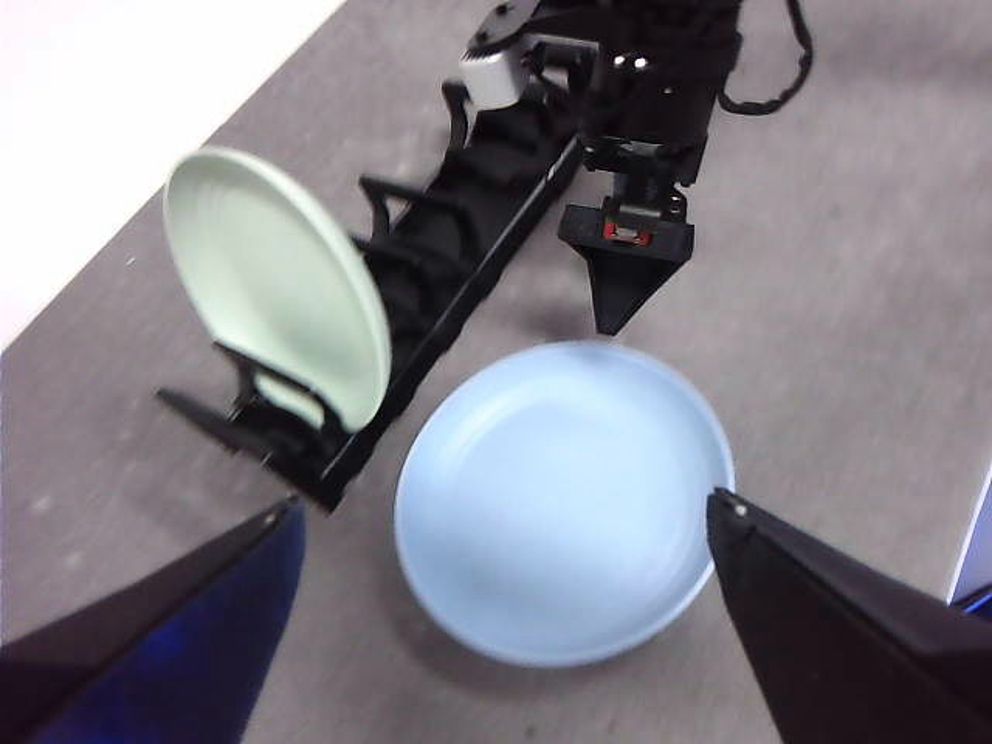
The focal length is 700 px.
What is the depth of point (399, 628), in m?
0.42
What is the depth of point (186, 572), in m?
0.10
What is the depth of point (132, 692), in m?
0.08
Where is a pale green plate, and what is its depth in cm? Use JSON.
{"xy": [281, 287], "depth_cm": 48.1}
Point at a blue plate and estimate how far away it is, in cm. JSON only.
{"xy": [555, 484], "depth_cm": 43.7}
